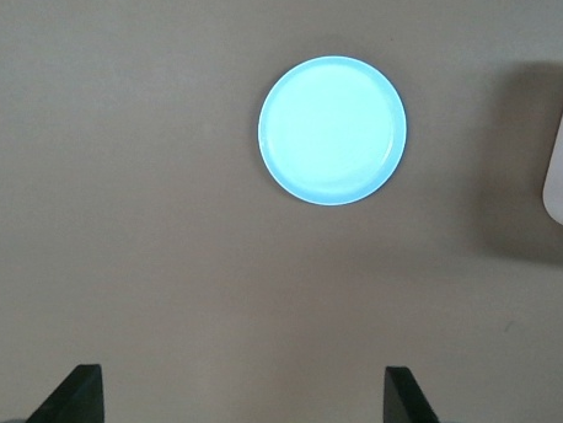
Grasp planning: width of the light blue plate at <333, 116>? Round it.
My estimate is 7 inches.

